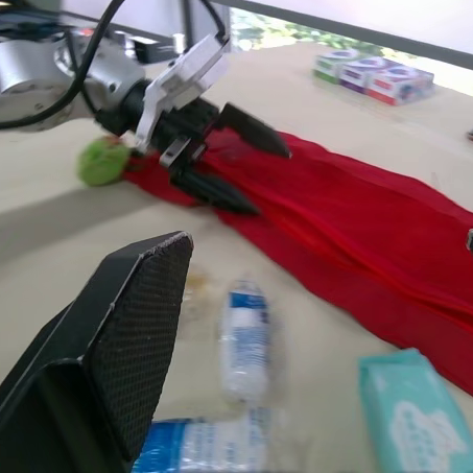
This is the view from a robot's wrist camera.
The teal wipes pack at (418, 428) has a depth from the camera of 0.194 metres.
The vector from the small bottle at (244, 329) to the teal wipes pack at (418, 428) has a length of 0.112 metres.
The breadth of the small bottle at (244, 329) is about 0.030 metres.
